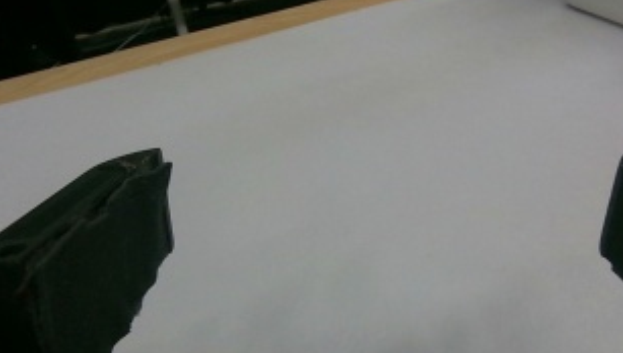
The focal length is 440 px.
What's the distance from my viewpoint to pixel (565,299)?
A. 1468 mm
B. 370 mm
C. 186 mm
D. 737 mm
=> C.
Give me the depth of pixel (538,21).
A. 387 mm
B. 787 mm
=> A.
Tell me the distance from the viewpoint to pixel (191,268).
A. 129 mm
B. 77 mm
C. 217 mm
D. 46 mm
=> C.
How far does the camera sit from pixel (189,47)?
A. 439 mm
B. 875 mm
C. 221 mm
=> A.
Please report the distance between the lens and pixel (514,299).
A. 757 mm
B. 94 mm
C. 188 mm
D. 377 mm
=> C.
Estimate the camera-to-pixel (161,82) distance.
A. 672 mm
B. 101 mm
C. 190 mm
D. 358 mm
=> D.
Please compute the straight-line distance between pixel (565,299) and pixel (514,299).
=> 22 mm
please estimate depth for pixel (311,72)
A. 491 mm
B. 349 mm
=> B.
